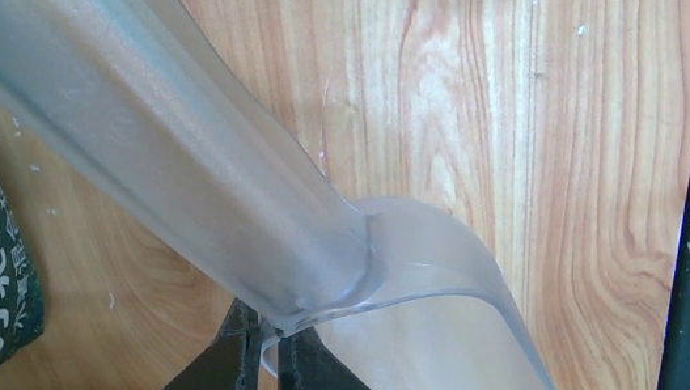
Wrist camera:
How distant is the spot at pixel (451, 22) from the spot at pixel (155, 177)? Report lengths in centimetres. Approx. 11 cm
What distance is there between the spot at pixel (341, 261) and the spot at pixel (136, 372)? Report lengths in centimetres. Approx. 12 cm
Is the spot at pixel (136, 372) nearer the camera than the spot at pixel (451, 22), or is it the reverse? The spot at pixel (451, 22)
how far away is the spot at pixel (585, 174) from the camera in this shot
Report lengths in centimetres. Approx. 20 cm
